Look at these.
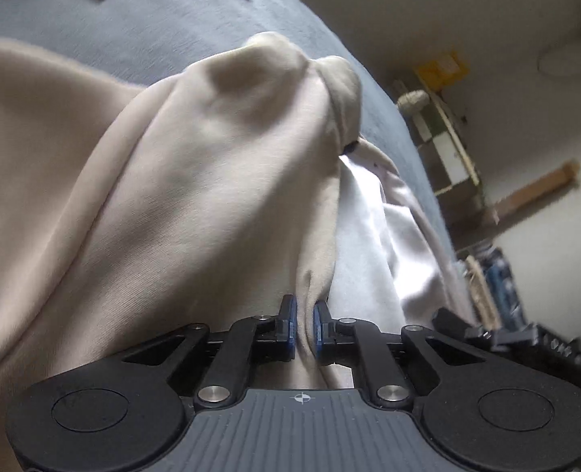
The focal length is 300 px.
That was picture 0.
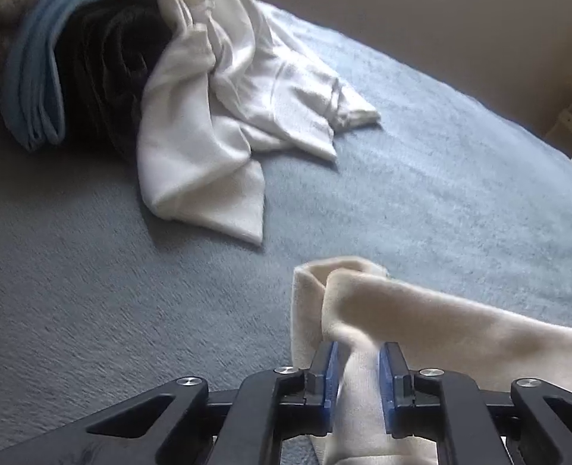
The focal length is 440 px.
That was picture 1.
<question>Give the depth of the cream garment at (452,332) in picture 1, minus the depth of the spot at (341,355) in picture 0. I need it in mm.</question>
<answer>80 millimetres</answer>
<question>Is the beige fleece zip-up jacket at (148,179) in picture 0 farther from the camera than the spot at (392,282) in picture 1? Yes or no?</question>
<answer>no</answer>
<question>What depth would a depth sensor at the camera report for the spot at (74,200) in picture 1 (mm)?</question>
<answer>around 206 millimetres</answer>
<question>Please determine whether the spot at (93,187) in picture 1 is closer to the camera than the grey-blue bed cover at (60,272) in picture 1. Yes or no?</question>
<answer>no</answer>
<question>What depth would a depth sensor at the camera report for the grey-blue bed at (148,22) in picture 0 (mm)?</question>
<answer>around 150 millimetres</answer>
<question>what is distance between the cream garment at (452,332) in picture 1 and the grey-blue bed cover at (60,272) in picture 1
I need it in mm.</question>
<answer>around 171 millimetres</answer>
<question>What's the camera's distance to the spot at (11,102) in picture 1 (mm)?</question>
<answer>around 202 millimetres</answer>
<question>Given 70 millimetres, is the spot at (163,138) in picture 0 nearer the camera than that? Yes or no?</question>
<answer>no</answer>
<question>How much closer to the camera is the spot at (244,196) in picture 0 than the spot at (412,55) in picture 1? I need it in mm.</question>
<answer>1253 millimetres</answer>
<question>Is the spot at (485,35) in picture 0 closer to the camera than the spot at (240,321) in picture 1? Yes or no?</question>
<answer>no</answer>
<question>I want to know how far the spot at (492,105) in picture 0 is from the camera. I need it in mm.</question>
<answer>around 1535 millimetres</answer>
